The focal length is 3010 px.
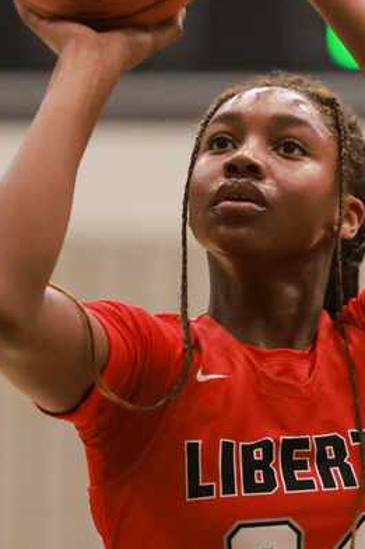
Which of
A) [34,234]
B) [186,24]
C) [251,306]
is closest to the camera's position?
[34,234]

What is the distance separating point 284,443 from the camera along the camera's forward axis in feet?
14.2

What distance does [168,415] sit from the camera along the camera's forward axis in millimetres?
4317

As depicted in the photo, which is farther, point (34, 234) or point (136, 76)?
point (136, 76)

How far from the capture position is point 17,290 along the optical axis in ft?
12.6

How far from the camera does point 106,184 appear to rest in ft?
36.8

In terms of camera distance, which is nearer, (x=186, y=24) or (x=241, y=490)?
(x=241, y=490)

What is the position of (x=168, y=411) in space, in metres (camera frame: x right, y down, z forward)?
(-0.02, 0.20, 4.32)

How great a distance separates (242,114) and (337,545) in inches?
32.8

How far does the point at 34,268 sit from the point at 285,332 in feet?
3.26

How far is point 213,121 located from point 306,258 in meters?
0.27

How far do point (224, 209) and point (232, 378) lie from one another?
265mm

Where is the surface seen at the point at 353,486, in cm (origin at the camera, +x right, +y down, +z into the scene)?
(24, 30, 431)

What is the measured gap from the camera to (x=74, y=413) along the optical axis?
164 inches

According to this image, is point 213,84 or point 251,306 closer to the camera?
point 251,306

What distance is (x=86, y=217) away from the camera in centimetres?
1135

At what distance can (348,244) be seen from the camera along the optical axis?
537 cm

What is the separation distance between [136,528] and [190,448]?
14cm

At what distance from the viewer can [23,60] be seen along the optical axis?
10753 mm

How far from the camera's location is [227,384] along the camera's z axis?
14.5 ft

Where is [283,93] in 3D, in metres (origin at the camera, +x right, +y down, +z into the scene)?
(0.16, -0.29, 4.86)

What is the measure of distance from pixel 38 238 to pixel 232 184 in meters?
0.72

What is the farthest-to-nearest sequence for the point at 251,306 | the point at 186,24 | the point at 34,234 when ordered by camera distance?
the point at 186,24
the point at 251,306
the point at 34,234
